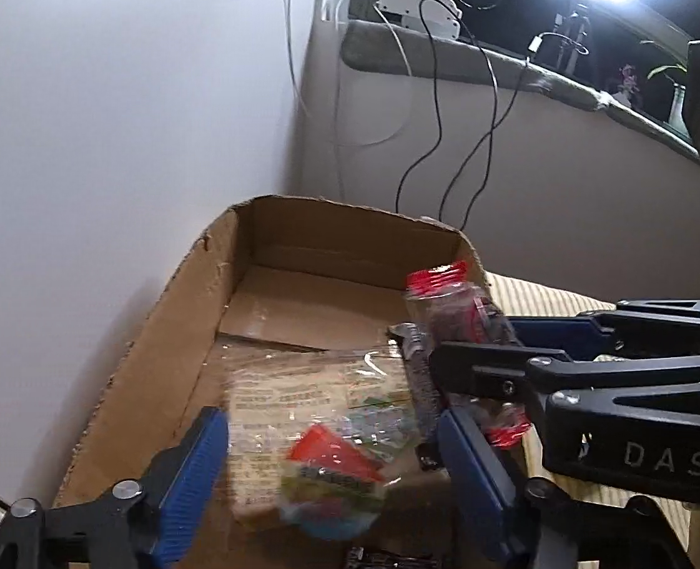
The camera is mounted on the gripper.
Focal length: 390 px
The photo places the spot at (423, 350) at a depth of 14.7 cm.
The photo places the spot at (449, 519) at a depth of 15.8 cm.
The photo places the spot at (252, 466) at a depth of 14.0 cm.
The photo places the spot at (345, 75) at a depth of 52.4 cm.
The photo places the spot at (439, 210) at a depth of 63.7 cm.
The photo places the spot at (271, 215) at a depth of 27.1 cm.
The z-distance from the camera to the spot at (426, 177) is 60.5 cm.
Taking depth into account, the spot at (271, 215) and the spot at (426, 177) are 40.0 cm apart.
